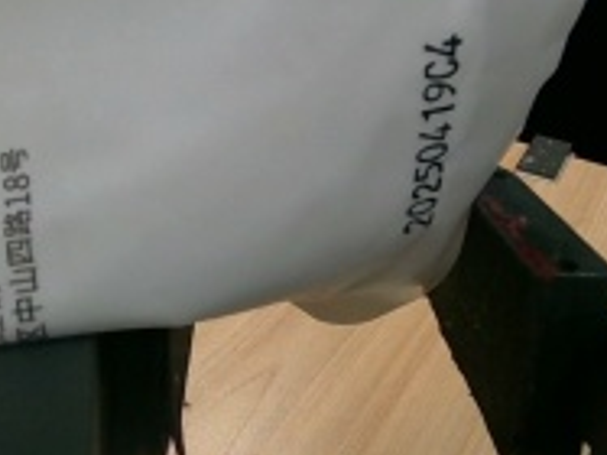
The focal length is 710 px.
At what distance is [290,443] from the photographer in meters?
0.225

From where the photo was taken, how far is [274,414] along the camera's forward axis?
234mm

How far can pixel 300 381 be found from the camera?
246 millimetres

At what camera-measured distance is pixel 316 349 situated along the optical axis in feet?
0.850

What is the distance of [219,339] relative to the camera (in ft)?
0.849

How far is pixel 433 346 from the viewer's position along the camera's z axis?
0.872 ft

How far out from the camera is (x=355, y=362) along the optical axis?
0.256 m

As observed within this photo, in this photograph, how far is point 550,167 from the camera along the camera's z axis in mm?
379

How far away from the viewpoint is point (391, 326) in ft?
0.894
